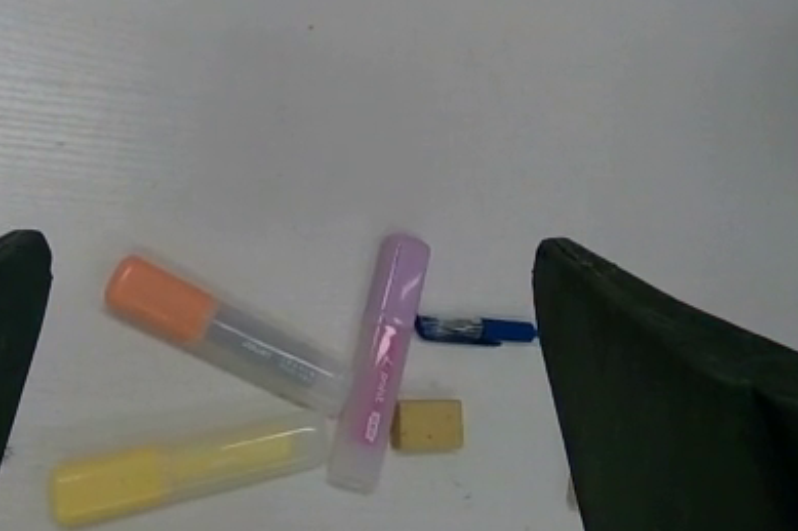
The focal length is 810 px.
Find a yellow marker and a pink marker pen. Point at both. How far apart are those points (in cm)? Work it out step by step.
Yellow marker: pixel (111, 484), depth ≈ 32.0 cm
Pink marker pen: pixel (403, 257), depth ≈ 38.8 cm
Gap across the image ≈ 14.9 cm
Depth gap = 38.8 - 32.0 = 6.8 cm
Total distance = √(gap across the image² + depth gap²) = √(14.9² + 6.8²) = 16.4 cm
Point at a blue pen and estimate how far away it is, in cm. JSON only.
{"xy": [481, 331], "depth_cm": 39.4}
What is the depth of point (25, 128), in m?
0.35
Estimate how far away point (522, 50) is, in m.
0.45
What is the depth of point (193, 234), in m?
0.36
